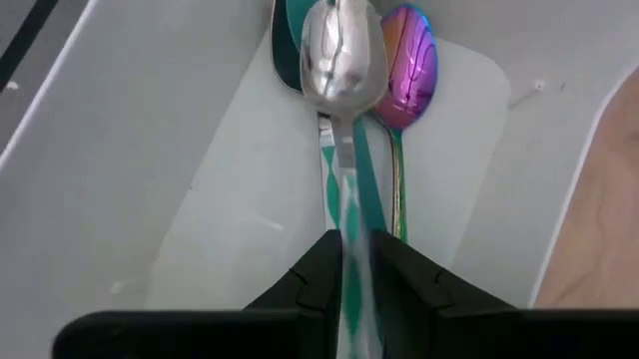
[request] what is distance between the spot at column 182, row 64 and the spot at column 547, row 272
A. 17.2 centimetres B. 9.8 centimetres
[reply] A
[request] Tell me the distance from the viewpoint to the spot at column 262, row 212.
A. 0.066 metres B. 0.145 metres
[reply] B
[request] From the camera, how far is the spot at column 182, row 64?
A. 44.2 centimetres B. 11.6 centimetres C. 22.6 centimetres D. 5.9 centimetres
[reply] B
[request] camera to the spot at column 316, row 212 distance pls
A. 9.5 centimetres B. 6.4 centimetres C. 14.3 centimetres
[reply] C
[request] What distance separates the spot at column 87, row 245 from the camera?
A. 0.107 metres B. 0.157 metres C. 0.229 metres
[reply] A
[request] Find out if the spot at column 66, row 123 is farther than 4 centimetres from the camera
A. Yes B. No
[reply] A
